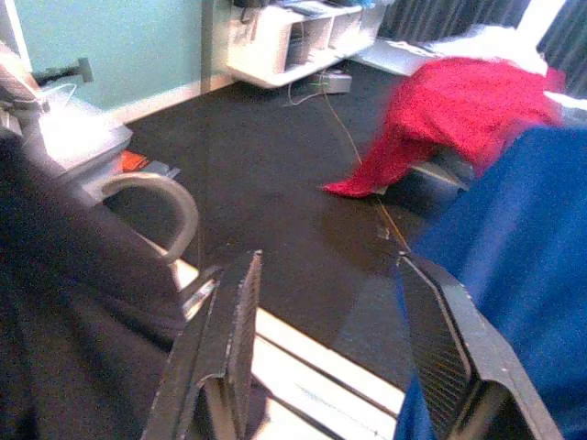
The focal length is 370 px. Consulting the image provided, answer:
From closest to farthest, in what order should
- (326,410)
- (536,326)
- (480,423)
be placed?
(480,423) → (536,326) → (326,410)

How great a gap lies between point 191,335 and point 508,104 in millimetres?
1398

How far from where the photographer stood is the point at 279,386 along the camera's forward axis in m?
0.882

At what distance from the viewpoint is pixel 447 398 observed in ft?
0.247

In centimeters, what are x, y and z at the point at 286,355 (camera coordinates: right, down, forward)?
(-1.8, 35.5, 93.8)

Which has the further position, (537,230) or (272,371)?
(272,371)

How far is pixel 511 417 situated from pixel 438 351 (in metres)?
0.017

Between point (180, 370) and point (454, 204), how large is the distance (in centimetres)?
33.0

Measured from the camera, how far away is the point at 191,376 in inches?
2.62

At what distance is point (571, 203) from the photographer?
25.7 cm

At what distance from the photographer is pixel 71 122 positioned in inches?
37.52

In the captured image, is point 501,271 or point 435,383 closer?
point 435,383

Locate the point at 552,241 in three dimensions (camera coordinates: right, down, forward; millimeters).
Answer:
(186, 18, 264)

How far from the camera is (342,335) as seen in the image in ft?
3.333

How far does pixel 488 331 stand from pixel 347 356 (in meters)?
0.966

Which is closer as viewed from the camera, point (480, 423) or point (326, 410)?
point (480, 423)

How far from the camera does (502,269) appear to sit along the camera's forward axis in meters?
0.293

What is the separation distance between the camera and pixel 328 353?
967 mm

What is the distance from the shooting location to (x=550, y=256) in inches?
10.37

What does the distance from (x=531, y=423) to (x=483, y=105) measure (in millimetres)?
1341

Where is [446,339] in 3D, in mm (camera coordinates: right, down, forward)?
(31, 26, 76)

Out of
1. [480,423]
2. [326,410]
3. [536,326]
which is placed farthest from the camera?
[326,410]
